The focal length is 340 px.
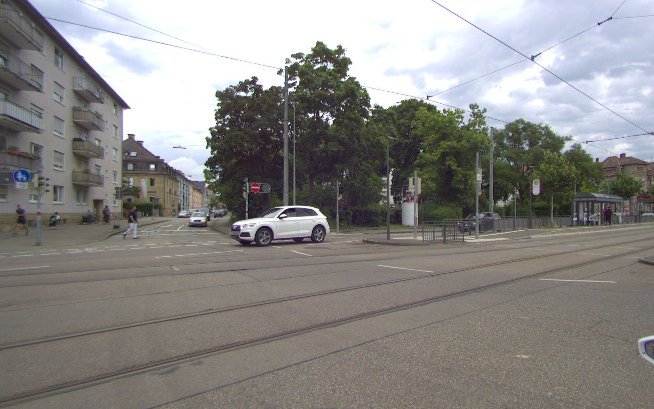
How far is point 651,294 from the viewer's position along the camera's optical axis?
5.91 metres

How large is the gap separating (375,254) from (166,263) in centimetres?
613

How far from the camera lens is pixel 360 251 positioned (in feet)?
37.3

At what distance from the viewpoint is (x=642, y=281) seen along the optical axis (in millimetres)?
7047

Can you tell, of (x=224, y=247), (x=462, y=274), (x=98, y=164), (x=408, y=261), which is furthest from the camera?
(x=98, y=164)

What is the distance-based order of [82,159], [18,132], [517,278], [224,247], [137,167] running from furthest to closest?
[137,167] > [82,159] > [18,132] > [224,247] > [517,278]

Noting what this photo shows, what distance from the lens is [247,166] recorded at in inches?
1039

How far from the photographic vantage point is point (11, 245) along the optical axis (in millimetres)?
14515

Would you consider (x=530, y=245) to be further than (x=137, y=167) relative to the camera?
No

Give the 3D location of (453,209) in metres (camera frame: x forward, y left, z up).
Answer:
(33.21, -12.25, -0.20)

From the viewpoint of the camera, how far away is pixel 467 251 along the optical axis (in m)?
11.3

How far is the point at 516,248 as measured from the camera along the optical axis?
1260cm

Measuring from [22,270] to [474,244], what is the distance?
14546 millimetres

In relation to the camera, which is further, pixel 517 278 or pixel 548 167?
pixel 548 167

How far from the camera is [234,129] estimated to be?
81.0 ft

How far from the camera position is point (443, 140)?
108 ft

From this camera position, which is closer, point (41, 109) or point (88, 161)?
point (41, 109)

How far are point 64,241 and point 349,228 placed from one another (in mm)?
16824

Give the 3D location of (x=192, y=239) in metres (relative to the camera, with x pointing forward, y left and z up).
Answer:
(16.61, 6.76, -1.52)

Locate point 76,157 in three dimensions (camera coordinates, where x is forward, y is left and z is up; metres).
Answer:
(33.57, 25.35, 4.77)

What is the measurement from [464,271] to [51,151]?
3489cm

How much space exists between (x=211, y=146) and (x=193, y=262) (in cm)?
1874

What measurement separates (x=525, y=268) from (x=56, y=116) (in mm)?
37398
